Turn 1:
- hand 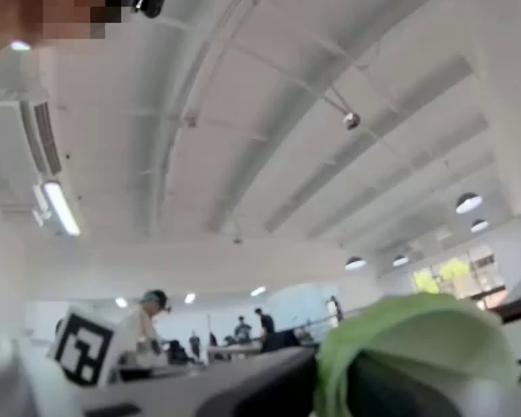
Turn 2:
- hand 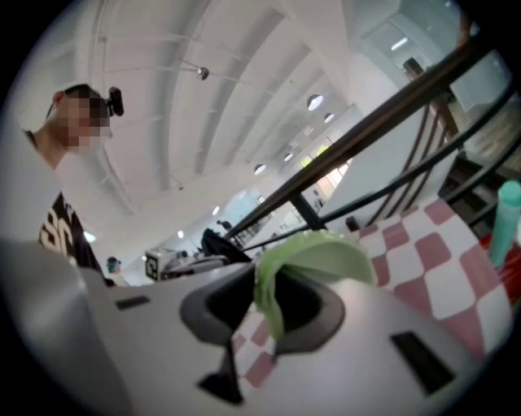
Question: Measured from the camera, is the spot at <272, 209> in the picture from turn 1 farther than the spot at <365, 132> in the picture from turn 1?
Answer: Yes

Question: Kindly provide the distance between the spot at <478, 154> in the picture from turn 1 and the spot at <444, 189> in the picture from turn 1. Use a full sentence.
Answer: The 3D distance between the spot at <478, 154> in the picture from turn 1 and the spot at <444, 189> in the picture from turn 1 comes to 1.21m.

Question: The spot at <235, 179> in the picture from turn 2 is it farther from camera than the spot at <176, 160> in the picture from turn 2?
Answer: Yes

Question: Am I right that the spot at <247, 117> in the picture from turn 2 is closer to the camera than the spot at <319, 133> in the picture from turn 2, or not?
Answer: Yes

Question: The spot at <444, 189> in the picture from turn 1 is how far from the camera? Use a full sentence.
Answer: The camera is separated from the spot at <444, 189> in the picture from turn 1 by 3.76m.

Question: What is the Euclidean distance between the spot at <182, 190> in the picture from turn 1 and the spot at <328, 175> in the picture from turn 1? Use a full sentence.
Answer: The distance from the spot at <182, 190> in the picture from turn 1 to the spot at <328, 175> in the picture from turn 1 is 2.66m.

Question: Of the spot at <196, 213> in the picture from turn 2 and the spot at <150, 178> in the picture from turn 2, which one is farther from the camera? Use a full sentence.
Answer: Of the spot at <150, 178> in the picture from turn 2 and the spot at <196, 213> in the picture from turn 2, the one farther from the camera is the spot at <196, 213> in the picture from turn 2.

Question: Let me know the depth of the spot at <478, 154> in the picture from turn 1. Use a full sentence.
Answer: Measured from the camera, the spot at <478, 154> in the picture from turn 1 is 2.90m away.

